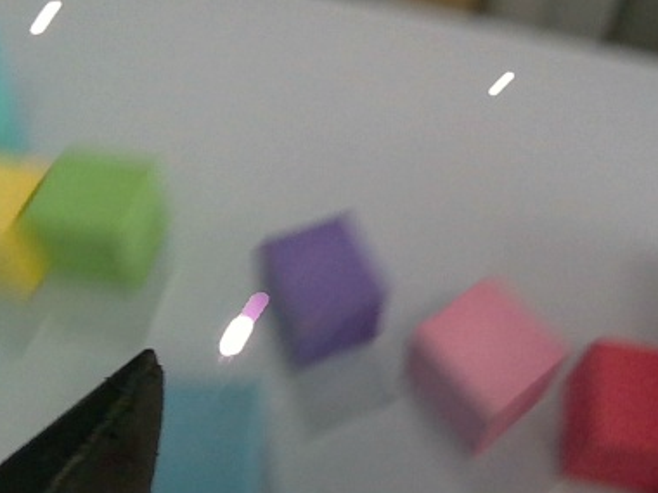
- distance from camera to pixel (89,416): 8.5 cm.
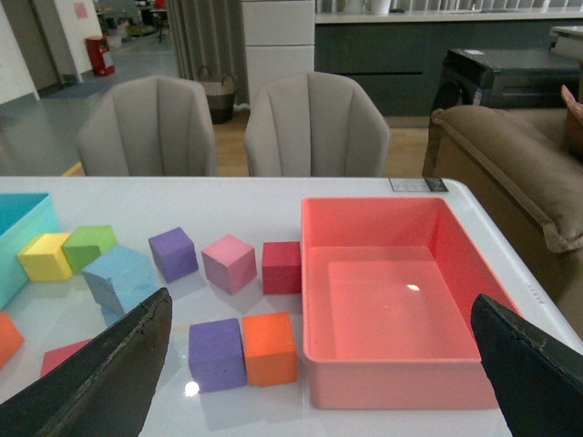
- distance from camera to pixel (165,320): 9.5 cm.
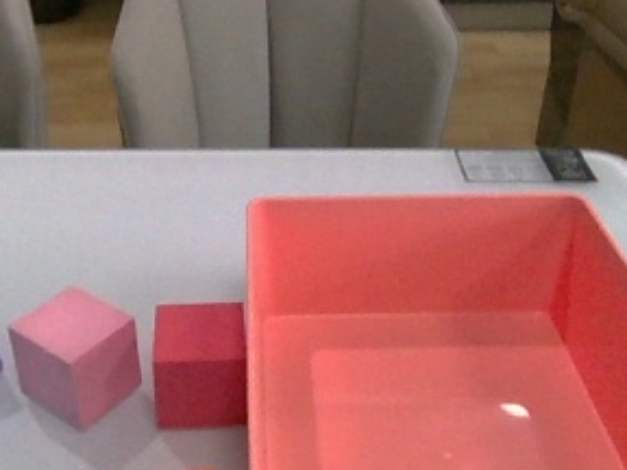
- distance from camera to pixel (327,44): 112.4 cm.
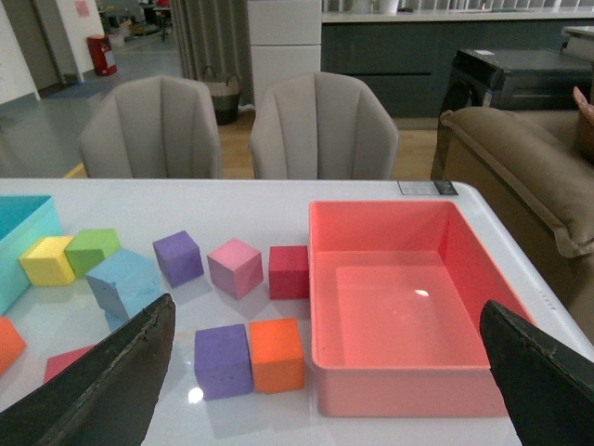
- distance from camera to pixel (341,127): 109.8 cm.
